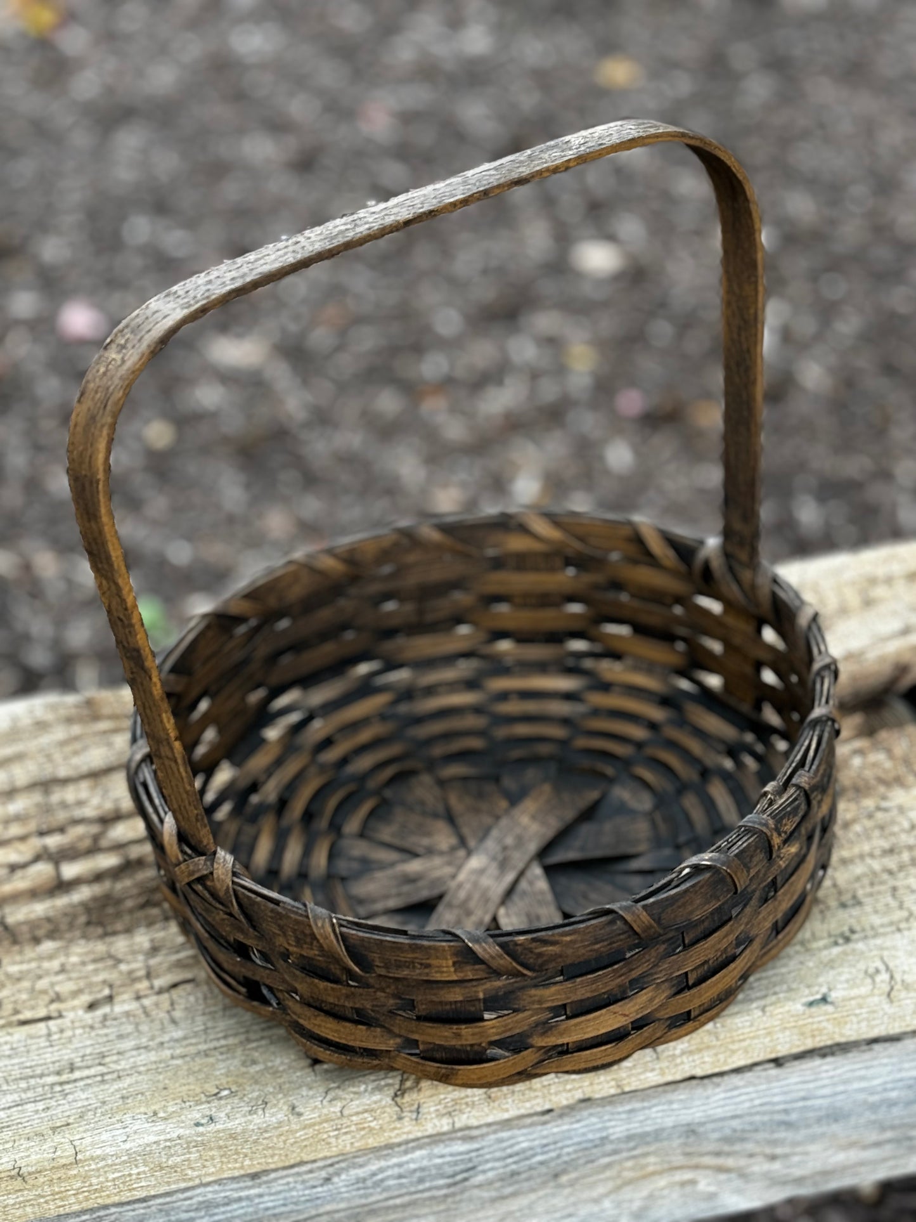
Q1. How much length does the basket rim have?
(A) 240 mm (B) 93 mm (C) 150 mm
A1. A

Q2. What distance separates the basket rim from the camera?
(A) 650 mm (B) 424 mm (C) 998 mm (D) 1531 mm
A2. A

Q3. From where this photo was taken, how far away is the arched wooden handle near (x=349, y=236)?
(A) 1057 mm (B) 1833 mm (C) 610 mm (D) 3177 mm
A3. C

